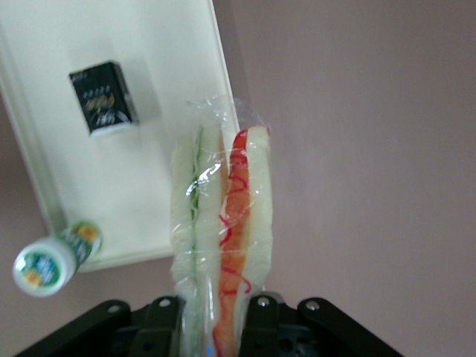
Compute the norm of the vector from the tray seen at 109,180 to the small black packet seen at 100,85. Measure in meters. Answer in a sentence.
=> From the tray seen at 109,180 to the small black packet seen at 100,85 it is 0.116 m.
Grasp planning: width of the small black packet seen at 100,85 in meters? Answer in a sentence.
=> Edge to edge, the small black packet seen at 100,85 spans 0.054 m.
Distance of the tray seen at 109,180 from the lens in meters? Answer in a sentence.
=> Along the camera's viewing axis, the tray seen at 109,180 is 0.365 m out.
